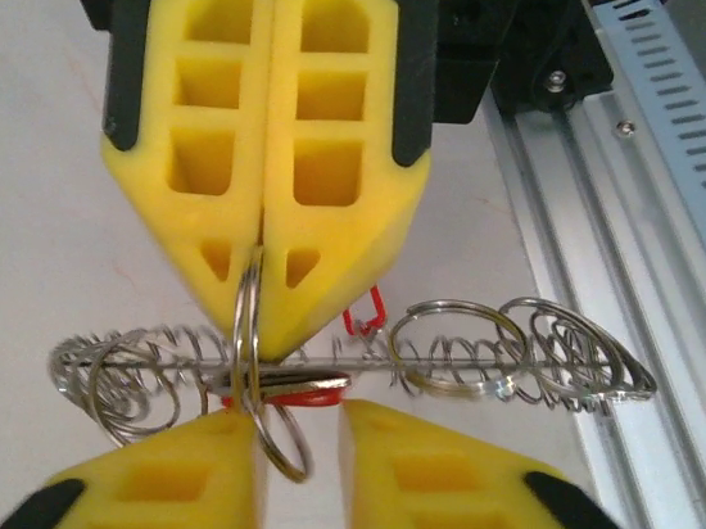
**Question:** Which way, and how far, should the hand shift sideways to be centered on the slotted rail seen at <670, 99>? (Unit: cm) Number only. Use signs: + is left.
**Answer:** -22.6

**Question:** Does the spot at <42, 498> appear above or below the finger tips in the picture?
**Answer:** below

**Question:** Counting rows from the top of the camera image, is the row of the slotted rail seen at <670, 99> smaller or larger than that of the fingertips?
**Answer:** smaller

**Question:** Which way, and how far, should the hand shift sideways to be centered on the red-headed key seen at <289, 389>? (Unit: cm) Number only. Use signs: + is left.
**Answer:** 0.3

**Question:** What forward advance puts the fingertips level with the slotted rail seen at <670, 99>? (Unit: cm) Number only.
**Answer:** 24.4

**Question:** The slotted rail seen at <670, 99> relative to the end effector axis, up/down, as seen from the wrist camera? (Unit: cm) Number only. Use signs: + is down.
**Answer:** -1.5

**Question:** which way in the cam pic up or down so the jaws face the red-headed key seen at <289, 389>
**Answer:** up

